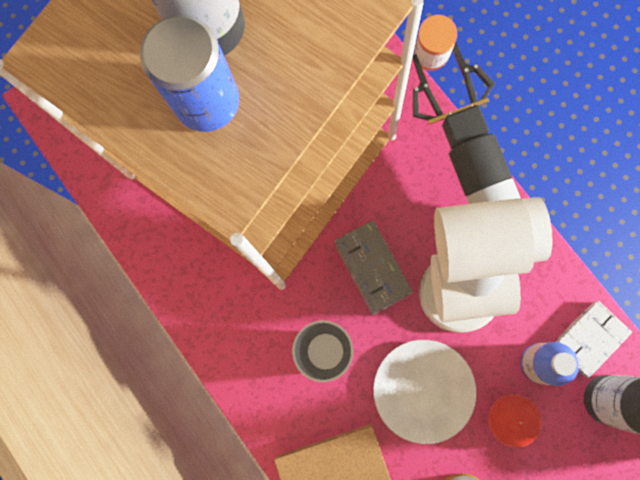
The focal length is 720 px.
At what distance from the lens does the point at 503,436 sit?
3.389 feet

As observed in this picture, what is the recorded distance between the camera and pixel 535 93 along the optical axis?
83.06 inches

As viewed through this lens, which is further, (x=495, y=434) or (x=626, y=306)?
(x=626, y=306)

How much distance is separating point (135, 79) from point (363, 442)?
619 millimetres

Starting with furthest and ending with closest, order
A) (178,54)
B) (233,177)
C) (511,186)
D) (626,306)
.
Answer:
(626,306) > (511,186) > (233,177) > (178,54)

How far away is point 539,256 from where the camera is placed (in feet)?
3.337

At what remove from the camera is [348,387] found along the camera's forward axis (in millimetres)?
1110

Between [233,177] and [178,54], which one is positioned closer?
[178,54]

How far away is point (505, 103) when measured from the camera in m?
2.109

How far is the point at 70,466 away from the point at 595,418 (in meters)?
0.741

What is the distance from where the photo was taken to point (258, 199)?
0.696 meters

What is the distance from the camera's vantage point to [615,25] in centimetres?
213.3

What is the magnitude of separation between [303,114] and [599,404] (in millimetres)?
632

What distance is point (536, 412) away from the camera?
1.036 metres

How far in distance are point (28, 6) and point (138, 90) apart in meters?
1.765

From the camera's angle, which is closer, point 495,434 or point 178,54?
point 178,54

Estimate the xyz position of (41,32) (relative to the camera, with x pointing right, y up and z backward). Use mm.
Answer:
(-286, 213, -734)

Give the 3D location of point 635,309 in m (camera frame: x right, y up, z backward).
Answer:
(0.880, -0.194, -1.997)

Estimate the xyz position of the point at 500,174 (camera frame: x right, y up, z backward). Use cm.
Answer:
(25.6, 9.3, -101.7)

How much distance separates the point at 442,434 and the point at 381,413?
96 mm

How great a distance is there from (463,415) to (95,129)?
683mm

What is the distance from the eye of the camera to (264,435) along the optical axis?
3.621 feet

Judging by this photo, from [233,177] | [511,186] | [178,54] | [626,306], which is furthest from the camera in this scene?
[626,306]
